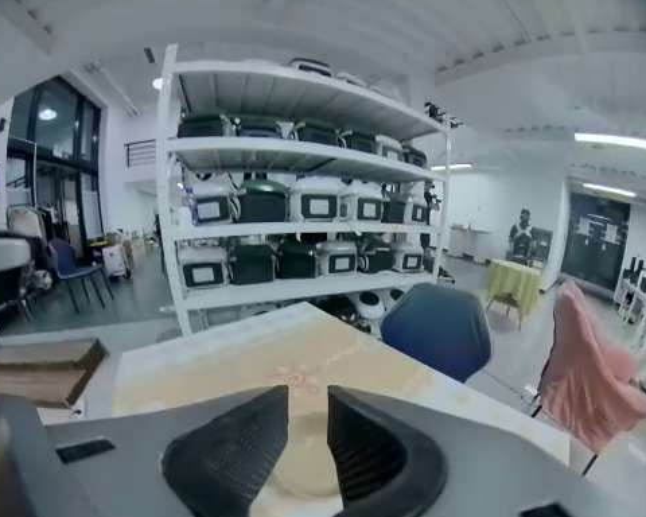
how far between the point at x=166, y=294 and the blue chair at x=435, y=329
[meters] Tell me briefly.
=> I'd say 2.57 m.
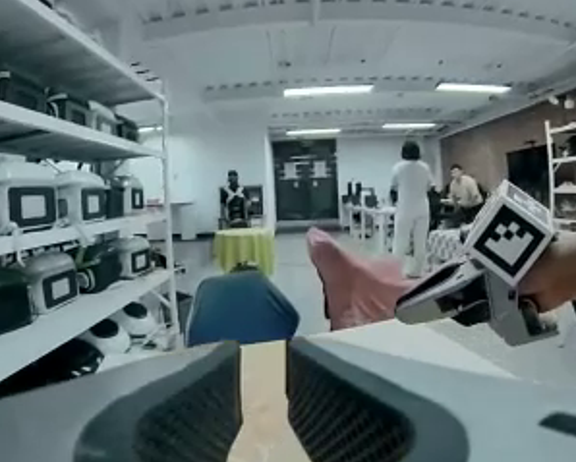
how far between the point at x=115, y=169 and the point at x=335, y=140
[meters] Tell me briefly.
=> I'd say 4.27 m.
